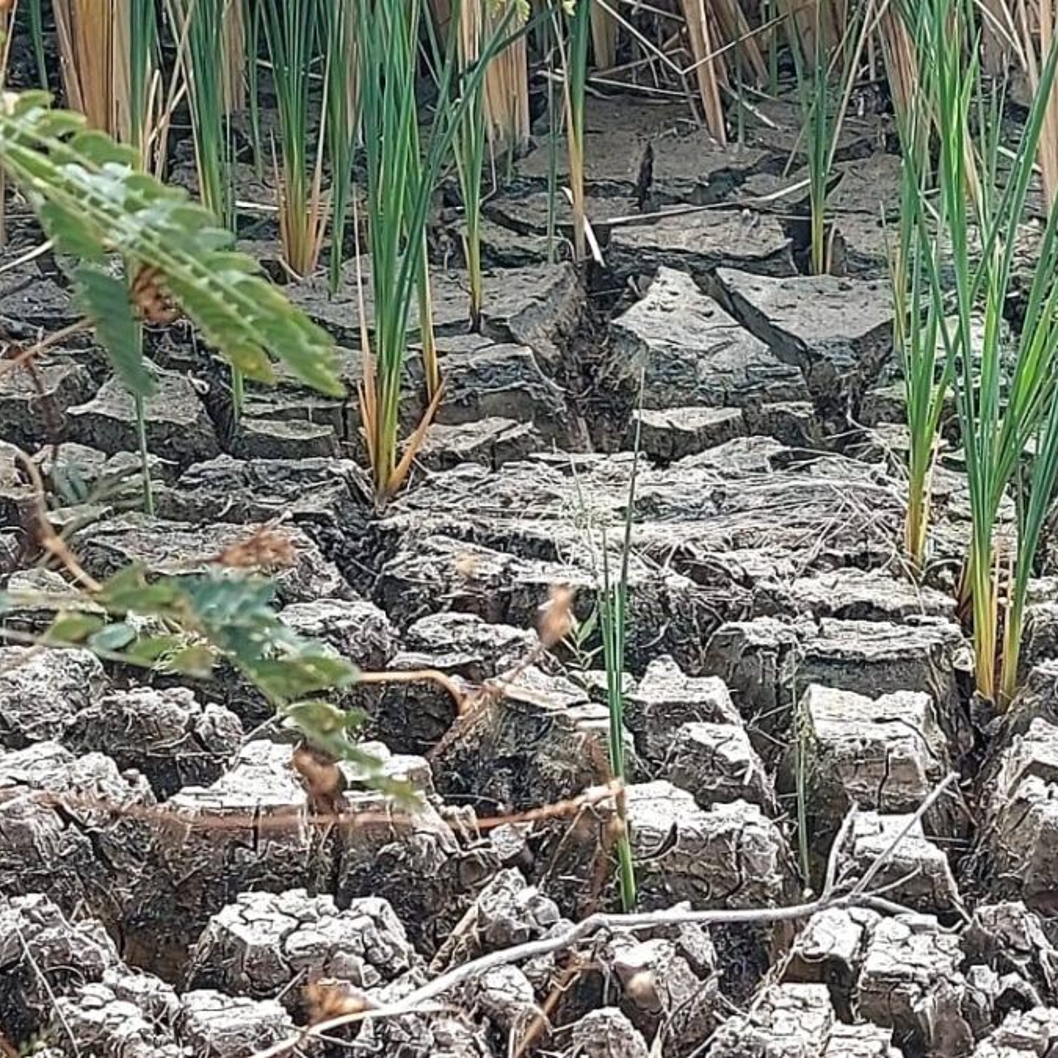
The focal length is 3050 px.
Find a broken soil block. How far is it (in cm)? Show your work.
Pixel: (290, 848)
Opposite edges: (148, 865), (453, 831)
Size in the image = sqrt((453 - 148)^2 + (865 - 831)^2) = 307 px
True size: about 17.6 cm
Depth = focal length * true size / size in the image = 3050 * 17.6 / 307 = 174.9 cm
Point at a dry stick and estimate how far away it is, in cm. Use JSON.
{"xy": [322, 818], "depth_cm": 144.5}
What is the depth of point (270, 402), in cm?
242.3
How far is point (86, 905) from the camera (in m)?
1.73
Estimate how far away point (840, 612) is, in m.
2.07
